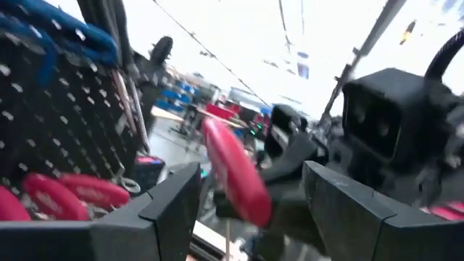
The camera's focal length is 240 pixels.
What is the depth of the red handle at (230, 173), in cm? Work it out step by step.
Real size ≈ 2.0 cm
Opposite edges: (218, 181), (252, 161)
Apparent size = √((252 - 218)² + (181 - 161)²) = 39 px
Depth = focal length × real size / apparent size = 240 × 2.0 / 39 = 12.3 cm
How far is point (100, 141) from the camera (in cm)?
30.2
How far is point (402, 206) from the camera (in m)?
0.065
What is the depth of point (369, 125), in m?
0.152
